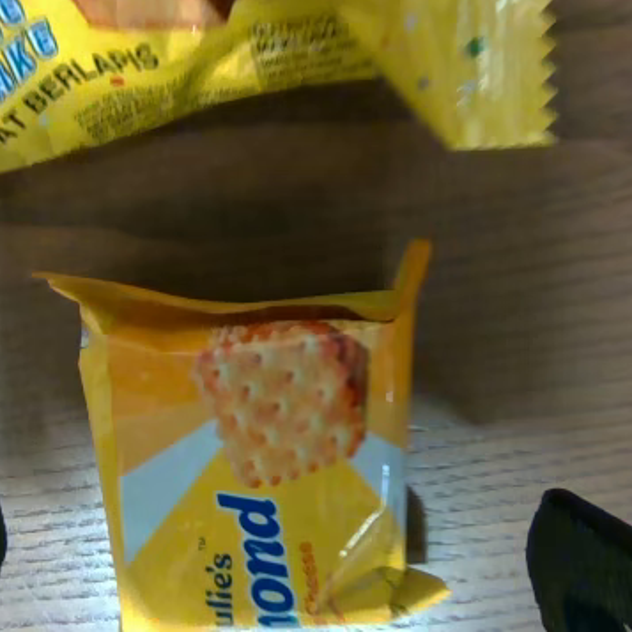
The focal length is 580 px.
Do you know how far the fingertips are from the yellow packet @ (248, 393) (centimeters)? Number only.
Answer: 2.3
